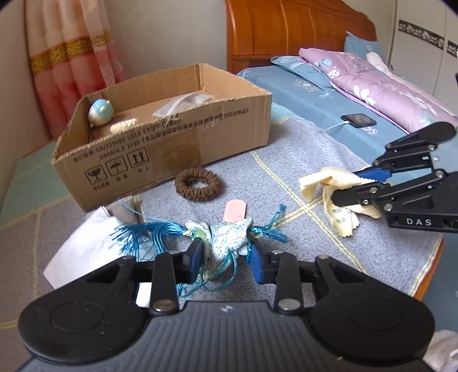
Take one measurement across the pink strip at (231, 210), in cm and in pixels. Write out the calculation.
True span ≈ 2.1 cm
Endpoints: (224, 209), (246, 212)
Span in pixels = √((246 - 224)² + (212 - 209)²) = 22 px
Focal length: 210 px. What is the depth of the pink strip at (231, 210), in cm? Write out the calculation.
Depth = focal length × true span / span in pixels = 210 × 2.1 / 22 = 20.0 cm
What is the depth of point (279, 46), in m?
1.019
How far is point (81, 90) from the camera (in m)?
0.535
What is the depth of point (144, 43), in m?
0.844
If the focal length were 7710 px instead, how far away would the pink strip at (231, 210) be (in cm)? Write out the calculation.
Depth = focal length × true span / span in pixels = 7710 × 2.1 / 22 = 736.0 cm
